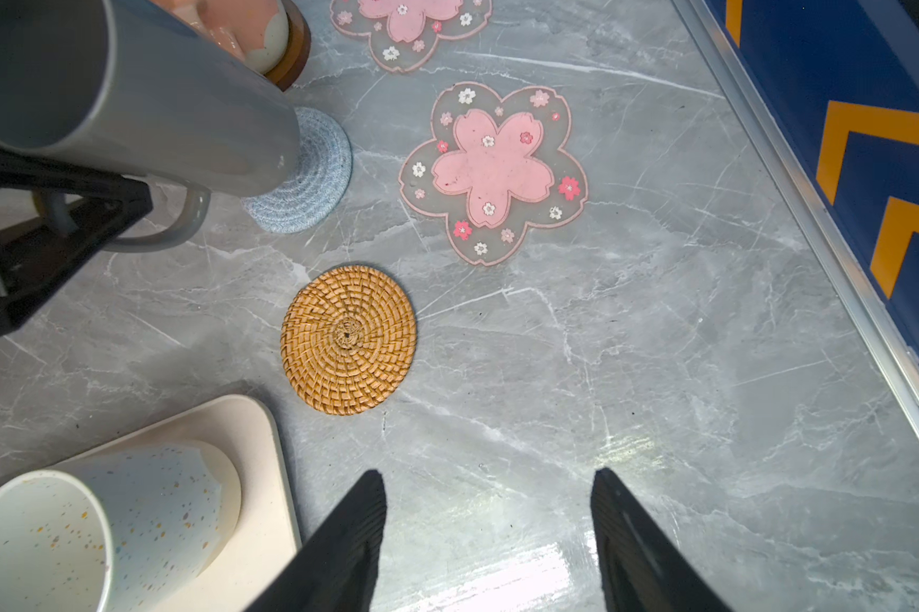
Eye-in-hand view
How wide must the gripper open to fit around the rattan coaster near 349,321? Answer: 10.6cm
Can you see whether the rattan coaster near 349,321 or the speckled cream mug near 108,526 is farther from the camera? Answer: The rattan coaster
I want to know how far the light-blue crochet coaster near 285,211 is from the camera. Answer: 30.2cm
